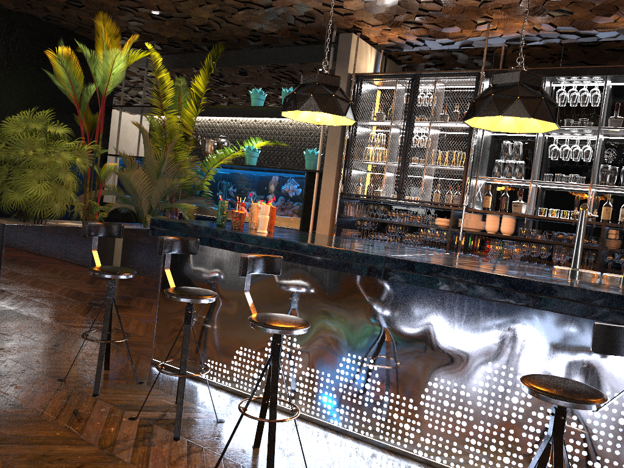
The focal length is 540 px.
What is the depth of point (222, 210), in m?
4.14
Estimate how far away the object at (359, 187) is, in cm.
691.1
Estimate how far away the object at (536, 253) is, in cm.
570.4
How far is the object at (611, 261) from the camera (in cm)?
536.1
